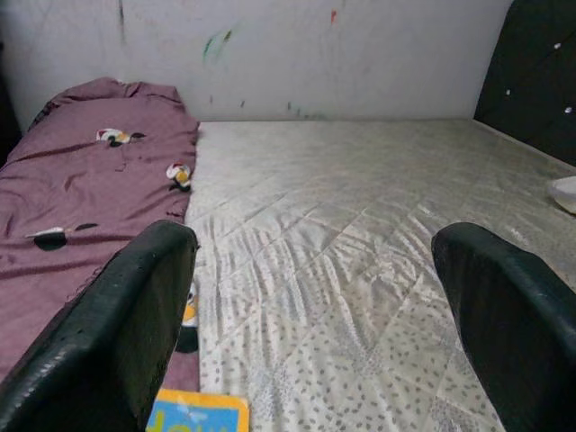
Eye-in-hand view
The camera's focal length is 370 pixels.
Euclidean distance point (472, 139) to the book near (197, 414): 1371mm
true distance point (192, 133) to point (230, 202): 400mm
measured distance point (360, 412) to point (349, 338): 115mm
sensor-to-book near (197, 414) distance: 427mm
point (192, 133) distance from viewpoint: 1172mm
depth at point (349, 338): 557mm
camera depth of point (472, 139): 1404mm
